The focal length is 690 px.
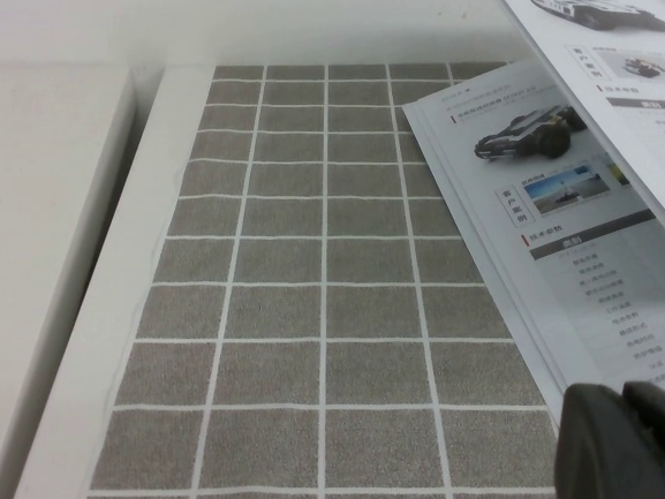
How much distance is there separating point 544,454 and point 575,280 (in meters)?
0.11

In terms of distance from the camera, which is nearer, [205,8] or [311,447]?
[311,447]

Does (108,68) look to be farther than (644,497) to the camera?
Yes

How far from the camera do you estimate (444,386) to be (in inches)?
12.78

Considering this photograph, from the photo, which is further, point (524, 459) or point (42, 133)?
point (42, 133)

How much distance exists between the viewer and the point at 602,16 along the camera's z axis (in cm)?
44.9

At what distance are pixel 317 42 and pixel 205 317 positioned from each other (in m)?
0.33

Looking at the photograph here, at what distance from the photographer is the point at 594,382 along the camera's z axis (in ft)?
1.06

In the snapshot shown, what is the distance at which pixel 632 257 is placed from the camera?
1.205 feet

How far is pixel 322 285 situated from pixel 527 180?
151mm

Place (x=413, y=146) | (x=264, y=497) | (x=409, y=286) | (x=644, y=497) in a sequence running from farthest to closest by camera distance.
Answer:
1. (x=413, y=146)
2. (x=409, y=286)
3. (x=264, y=497)
4. (x=644, y=497)

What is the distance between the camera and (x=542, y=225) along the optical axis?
0.40 metres

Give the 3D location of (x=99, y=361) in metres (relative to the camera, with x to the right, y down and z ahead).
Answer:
(-0.116, 0.056, 0.348)

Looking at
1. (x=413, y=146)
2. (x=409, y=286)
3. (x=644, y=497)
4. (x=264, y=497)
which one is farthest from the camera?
(x=413, y=146)

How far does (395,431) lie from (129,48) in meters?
0.44

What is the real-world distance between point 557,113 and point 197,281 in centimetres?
26.3

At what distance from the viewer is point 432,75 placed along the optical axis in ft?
1.95

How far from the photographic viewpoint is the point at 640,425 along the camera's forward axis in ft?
0.31

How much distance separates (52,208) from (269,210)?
14.2 centimetres

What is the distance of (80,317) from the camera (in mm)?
374

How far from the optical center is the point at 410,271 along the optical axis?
0.39m

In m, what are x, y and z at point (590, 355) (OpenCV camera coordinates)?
(0.124, 0.051, 0.334)

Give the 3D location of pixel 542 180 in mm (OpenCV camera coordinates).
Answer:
(129, -43, 430)
